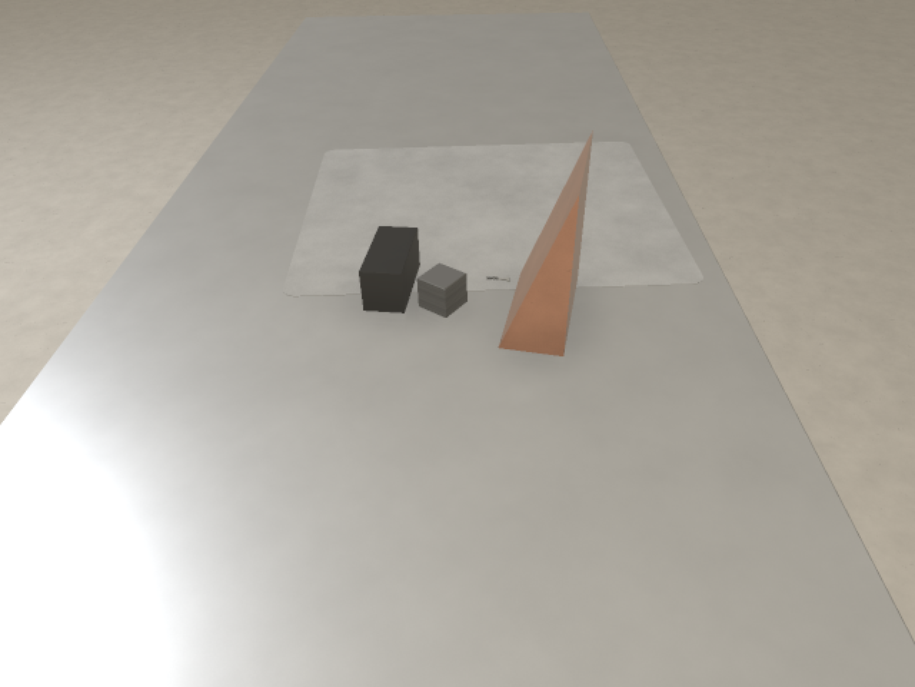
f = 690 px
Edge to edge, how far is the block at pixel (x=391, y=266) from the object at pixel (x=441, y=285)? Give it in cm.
1 cm.

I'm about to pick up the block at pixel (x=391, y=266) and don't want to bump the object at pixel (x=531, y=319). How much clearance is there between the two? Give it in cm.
8 cm.

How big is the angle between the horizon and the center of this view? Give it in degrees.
38 degrees.

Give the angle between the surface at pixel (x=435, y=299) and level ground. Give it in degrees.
90 degrees.

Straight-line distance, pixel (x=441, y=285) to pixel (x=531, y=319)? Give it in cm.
8 cm.

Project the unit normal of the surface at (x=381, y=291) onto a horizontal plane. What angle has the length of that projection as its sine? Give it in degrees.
90 degrees.

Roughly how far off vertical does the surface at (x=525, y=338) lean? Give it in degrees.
0 degrees.

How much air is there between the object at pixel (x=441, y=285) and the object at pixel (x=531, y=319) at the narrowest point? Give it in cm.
4 cm.

